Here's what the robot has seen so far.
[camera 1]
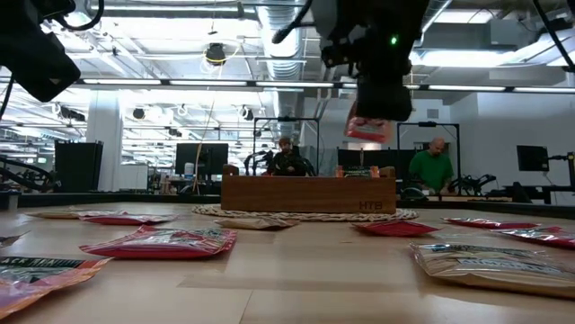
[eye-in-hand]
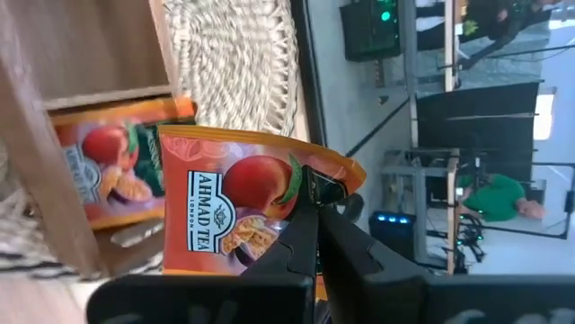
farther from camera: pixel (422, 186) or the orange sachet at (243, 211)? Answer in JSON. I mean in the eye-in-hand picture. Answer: {"value": "pixel (422, 186)"}
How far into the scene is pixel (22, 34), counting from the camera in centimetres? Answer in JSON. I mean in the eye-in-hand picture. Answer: {"value_cm": 14.9}
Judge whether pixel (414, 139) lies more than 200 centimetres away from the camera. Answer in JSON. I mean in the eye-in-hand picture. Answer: {"value": true}
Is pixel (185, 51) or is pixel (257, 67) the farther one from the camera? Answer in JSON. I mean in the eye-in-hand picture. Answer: {"value": "pixel (257, 67)"}
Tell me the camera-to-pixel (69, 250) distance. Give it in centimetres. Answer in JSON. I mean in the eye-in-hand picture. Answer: {"value_cm": 14.2}
